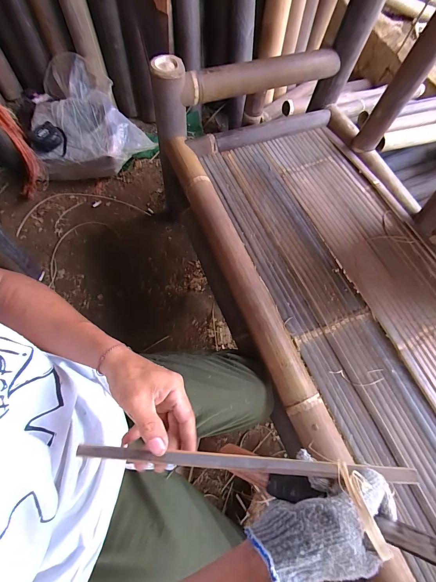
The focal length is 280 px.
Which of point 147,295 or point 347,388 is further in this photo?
point 147,295

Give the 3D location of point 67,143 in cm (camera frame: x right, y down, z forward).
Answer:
(-47.5, -46.5, 88.5)

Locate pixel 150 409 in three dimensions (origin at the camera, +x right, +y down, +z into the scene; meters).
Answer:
(-0.072, 0.127, 0.300)

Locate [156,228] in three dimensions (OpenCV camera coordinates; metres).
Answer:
(-0.210, -0.214, 0.960)

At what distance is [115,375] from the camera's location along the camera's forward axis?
314mm

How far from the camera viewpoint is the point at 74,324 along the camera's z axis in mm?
353

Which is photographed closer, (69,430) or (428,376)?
(69,430)

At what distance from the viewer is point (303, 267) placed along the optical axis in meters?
0.589

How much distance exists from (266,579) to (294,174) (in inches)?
28.14

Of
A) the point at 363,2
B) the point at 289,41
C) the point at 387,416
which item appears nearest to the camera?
the point at 387,416

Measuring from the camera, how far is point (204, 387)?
496 millimetres

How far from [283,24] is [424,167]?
0.794 meters

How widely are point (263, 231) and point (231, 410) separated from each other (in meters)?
0.372

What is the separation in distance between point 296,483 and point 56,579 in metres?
0.351

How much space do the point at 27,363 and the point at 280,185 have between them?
0.614 meters

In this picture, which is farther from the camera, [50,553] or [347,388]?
[347,388]

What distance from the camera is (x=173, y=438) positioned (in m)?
0.321

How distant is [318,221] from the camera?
64.2 centimetres

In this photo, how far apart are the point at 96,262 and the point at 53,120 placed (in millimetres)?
474

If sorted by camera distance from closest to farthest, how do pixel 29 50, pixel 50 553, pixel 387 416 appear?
pixel 50 553, pixel 387 416, pixel 29 50

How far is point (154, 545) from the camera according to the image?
43.3 cm

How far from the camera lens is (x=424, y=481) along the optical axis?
46.8 cm

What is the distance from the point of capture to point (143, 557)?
16.60 inches
